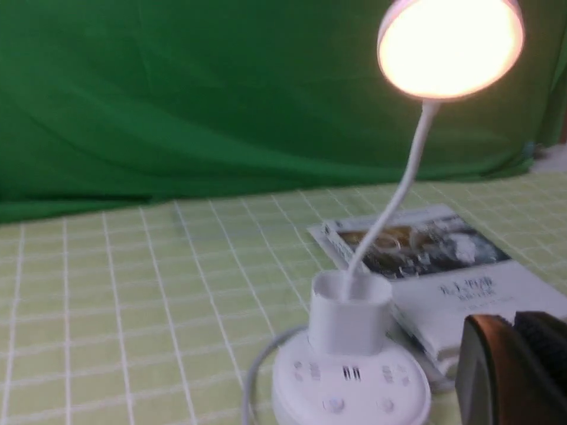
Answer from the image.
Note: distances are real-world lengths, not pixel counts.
est. distance pixel <507, 90> to pixel <54, 331>: 76.4 centimeters
range to pixel <178, 299>: 57.7 centimeters
closer to camera (pixel <54, 331> vs pixel <53, 180>): pixel <54, 331>
estimated 3D distance, pixel <53, 180> to pixel <503, 35>: 59.1 centimeters
